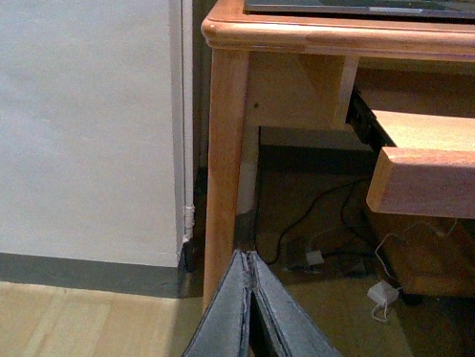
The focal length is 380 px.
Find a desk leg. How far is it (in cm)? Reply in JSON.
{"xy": [229, 64], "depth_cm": 39.3}
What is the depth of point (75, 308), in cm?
100.8
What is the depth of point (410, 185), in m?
0.273
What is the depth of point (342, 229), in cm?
132.5
